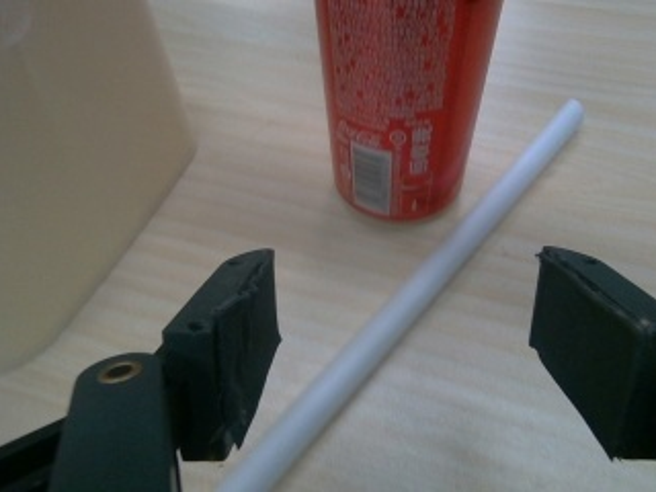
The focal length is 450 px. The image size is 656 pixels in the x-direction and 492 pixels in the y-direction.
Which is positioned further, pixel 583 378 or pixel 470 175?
pixel 470 175

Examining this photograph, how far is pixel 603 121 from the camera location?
212mm

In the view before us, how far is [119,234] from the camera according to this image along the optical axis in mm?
183

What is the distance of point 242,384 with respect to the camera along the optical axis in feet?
0.262

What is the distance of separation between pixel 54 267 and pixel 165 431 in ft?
0.420

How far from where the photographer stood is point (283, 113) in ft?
0.762

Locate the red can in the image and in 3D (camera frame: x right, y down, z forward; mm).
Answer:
(406, 97), at (24, -44, 131)

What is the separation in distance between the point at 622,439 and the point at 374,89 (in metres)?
0.106

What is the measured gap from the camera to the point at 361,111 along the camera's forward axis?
14.1 cm

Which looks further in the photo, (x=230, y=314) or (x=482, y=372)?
(x=482, y=372)

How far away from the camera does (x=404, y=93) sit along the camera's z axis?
0.130 metres

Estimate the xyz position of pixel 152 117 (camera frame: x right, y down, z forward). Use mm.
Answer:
(-69, -51, 183)

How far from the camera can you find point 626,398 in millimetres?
67

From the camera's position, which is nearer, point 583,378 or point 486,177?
point 583,378

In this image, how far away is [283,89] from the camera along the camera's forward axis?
24.4cm

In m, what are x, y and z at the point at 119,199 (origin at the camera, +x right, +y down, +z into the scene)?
(-0.079, -0.018, 0.178)

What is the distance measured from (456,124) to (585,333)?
8.7 centimetres
